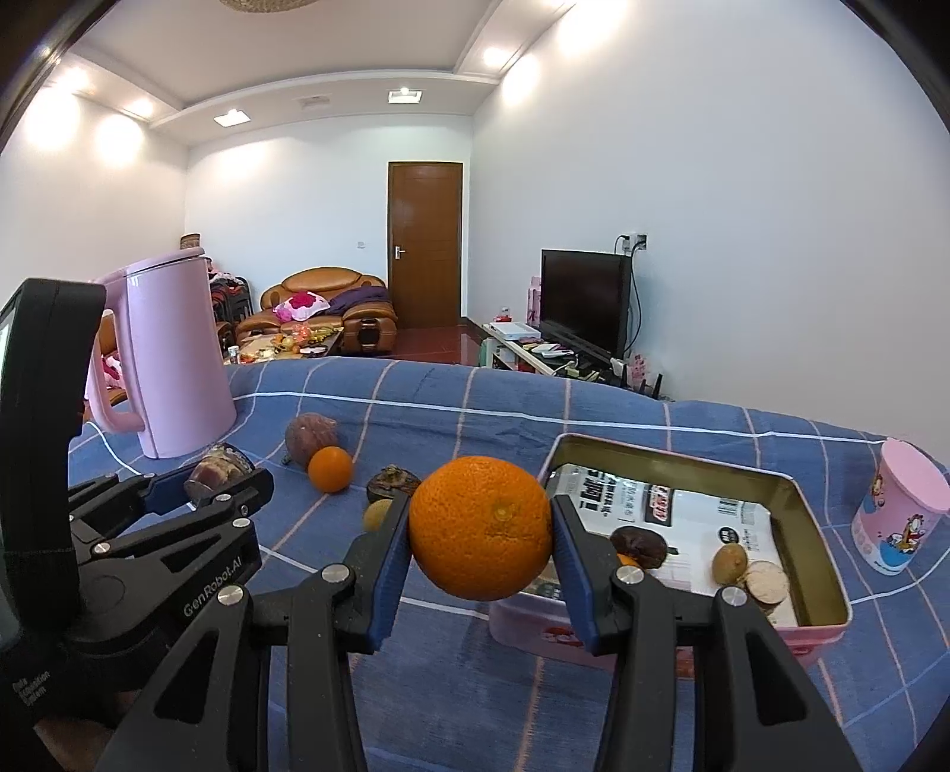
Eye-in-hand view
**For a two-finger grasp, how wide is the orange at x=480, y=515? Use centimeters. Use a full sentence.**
From the image, the width of the orange at x=480, y=515 is estimated at 4.1 cm.

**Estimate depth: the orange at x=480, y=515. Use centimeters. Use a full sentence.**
From the viewpoint of this photo, the orange at x=480, y=515 is 9.7 cm away.

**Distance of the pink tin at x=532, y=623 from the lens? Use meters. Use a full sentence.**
The pink tin at x=532, y=623 appears at a camera distance of 0.142 m.

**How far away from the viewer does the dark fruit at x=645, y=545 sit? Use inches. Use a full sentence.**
The camera sees the dark fruit at x=645, y=545 at a depth of 7.2 in.

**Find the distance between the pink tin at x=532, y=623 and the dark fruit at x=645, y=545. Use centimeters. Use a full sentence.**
The segment joining the pink tin at x=532, y=623 and the dark fruit at x=645, y=545 has a length of 8.4 cm.

